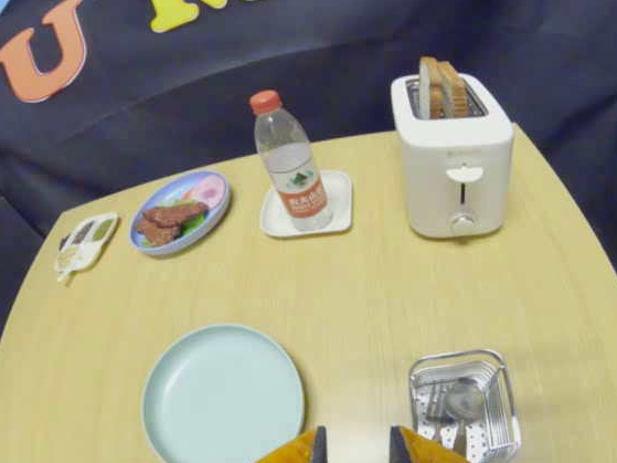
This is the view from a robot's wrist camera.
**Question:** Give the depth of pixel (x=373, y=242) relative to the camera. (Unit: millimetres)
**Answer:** approx. 455 millimetres

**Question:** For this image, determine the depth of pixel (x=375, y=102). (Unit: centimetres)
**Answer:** approx. 68.7 centimetres

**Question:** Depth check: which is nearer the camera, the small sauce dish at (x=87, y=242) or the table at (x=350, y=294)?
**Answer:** the table

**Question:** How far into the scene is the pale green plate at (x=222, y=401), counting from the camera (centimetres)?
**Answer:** approx. 34.0 centimetres

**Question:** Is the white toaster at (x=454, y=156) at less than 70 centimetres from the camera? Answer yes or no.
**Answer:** yes

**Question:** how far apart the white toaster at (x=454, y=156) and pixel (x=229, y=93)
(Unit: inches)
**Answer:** approx. 21.5 inches

